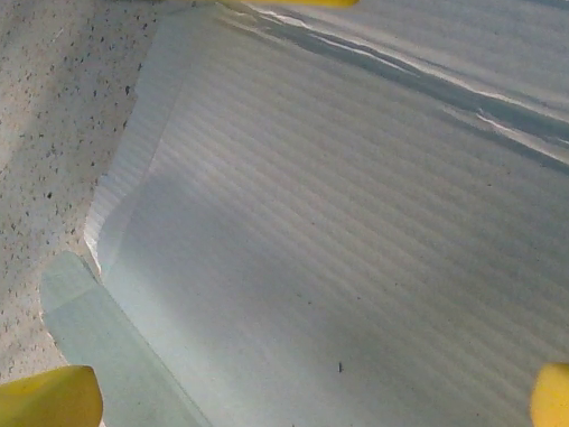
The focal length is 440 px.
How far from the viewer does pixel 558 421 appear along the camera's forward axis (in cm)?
8.1

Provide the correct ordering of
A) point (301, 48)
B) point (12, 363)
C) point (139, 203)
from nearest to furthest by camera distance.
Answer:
1. point (301, 48)
2. point (139, 203)
3. point (12, 363)

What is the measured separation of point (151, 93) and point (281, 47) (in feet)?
0.231

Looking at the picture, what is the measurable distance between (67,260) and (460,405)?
0.191 meters

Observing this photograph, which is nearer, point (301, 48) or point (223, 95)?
point (301, 48)

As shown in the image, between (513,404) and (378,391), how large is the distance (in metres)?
0.034

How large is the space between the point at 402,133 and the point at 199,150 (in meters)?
0.081

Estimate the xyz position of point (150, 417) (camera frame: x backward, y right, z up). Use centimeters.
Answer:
(-16.7, -5.1, -7.8)

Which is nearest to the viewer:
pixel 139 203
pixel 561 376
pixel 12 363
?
pixel 561 376

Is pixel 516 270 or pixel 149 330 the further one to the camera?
pixel 149 330

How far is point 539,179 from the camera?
0.095 meters

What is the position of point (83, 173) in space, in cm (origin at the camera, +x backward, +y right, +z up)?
(-22.0, -9.8, 2.0)

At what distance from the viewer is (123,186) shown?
0.196 m

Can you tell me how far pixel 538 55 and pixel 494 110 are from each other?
0.59 inches

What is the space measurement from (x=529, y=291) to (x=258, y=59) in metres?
0.112

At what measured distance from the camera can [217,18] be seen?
16.9 centimetres

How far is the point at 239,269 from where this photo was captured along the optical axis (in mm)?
149

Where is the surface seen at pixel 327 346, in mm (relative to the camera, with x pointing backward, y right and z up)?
(-125, 12, -38)

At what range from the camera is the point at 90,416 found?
92mm

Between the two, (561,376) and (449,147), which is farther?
(449,147)

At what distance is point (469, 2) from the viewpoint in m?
0.109

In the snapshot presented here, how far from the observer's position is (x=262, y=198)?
14.6 centimetres

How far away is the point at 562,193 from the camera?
3.63 inches
